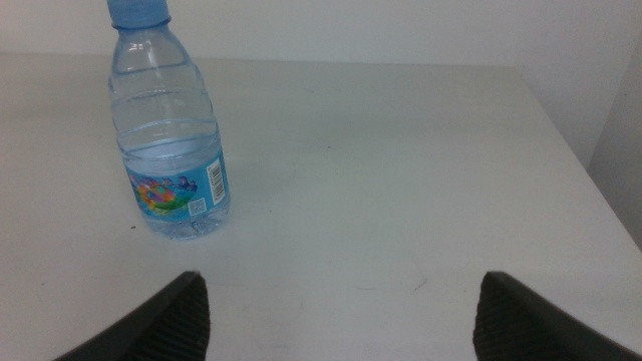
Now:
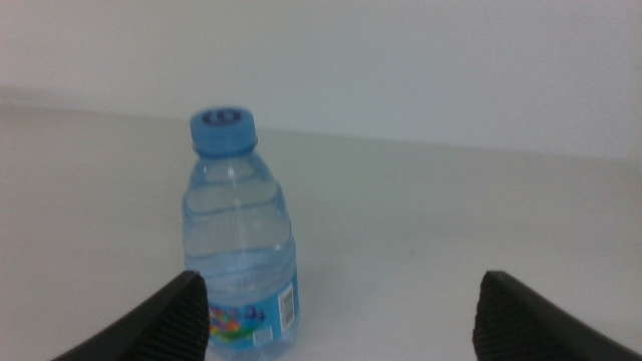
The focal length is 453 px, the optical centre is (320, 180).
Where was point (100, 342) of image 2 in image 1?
on the gripper
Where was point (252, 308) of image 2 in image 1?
[184, 177]
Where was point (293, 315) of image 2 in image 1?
[223, 190]
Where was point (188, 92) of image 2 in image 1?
[105, 25]
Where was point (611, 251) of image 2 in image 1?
[496, 133]
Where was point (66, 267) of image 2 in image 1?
[1, 182]
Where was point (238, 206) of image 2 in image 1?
[159, 78]
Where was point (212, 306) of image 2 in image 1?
[147, 179]
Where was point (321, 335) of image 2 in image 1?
[251, 211]
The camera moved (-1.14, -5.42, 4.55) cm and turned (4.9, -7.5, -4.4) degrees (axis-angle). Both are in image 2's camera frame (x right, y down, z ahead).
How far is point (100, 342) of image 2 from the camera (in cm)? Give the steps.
Match in image 1: it moves with the camera, so can't triangulate
Estimated depth ≈ 8.0 cm
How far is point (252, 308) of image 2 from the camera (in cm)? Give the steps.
Match in image 1: (184, 177)
Lens distortion: small
Corrected for the turn = (184, 177) rotated by (-4.9, 7.5, 4.4) degrees = (245, 207)
Shift in y = 207 - 308 = -101 px
Pixels from centre = 207 - 180 = 27 px
Depth = (focal length · move down - pixels from centre · move ahead) / shift = (453 · (-5.42) - 27 · 4.55) / (-101) = (-2455.26 - 122.85) / (-101) = -2578.11 / (-101) = 25.5 cm
